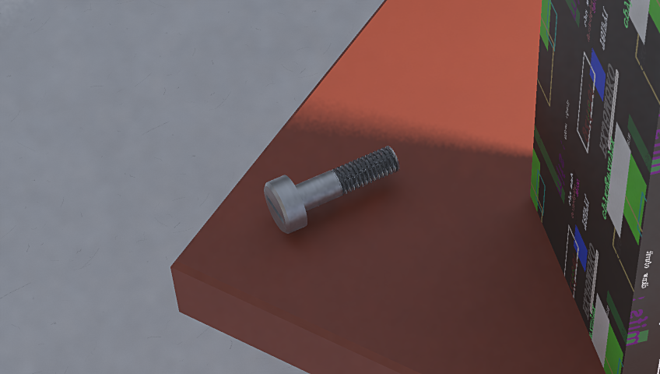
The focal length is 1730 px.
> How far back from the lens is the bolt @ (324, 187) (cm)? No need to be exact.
59
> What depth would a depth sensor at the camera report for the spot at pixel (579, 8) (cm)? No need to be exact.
49
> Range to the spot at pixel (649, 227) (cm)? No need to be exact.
47
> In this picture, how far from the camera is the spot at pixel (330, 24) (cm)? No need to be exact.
156
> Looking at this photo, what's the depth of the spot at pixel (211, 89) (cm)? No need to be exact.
152
